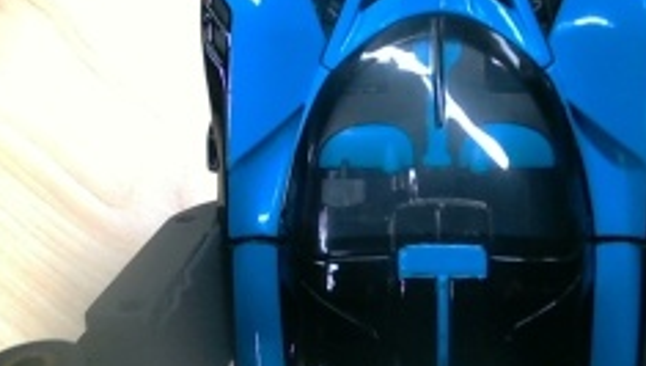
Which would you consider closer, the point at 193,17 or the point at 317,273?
the point at 317,273

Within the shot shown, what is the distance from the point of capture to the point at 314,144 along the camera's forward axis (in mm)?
78

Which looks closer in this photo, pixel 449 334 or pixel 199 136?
pixel 449 334

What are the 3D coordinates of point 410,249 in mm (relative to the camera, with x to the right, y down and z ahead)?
(11, 8, 71)

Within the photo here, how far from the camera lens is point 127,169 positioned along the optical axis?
0.18 m

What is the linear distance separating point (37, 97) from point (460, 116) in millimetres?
159

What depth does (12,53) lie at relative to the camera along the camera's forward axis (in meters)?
0.20

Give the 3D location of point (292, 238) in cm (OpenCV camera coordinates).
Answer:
(-0.4, 0.7, 7.8)

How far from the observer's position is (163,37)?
192mm

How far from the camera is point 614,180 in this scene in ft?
0.24

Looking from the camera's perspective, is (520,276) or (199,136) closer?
(520,276)

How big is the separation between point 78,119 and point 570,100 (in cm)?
15.5

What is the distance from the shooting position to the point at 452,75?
0.08m

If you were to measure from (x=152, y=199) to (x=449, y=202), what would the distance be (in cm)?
12.1

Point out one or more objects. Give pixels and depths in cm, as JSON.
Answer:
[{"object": "car", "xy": [438, 177], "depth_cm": 7.3}]

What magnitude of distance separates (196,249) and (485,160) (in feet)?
0.12

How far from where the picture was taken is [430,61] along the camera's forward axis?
0.250 feet

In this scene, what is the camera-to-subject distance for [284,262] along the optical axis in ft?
0.26
